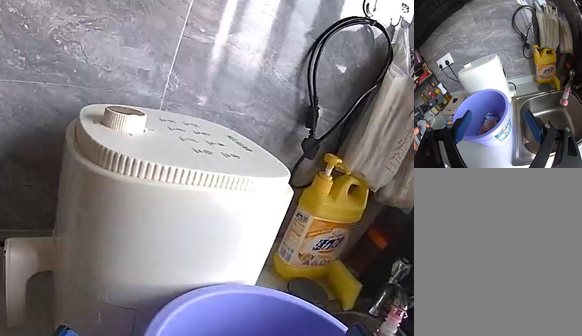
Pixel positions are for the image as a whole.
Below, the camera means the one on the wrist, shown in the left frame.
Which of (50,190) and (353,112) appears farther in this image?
(353,112)

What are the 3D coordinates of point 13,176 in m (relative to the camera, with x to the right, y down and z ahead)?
(-0.257, 0.000, 0.391)

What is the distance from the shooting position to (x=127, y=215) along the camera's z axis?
0.716 ft

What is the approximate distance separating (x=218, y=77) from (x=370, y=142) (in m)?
0.28

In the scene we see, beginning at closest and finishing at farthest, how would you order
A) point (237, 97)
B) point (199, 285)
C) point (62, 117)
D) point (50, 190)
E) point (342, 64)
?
point (199, 285), point (62, 117), point (50, 190), point (237, 97), point (342, 64)

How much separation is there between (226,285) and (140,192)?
110 millimetres

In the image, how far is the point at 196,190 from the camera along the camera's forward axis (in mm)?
226

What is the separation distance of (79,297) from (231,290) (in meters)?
0.13

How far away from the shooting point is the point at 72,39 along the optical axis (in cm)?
35.9

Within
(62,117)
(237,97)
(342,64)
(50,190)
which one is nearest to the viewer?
(62,117)

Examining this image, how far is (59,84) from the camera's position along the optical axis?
1.229 ft

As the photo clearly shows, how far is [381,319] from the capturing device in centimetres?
54.0

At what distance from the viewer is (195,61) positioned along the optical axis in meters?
0.43

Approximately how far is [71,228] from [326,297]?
19.07 inches

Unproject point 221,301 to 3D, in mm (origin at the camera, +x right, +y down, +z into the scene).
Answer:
(12, 106, 250)

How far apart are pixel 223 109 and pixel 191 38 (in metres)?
0.12

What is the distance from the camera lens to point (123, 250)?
226 mm

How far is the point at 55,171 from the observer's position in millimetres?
415

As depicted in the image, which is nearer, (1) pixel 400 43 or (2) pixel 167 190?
(2) pixel 167 190

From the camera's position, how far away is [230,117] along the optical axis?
48.8 cm

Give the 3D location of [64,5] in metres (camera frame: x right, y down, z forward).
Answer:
(-0.165, -0.201, 0.338)

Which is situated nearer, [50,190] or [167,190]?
[167,190]

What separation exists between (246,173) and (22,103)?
0.29 meters
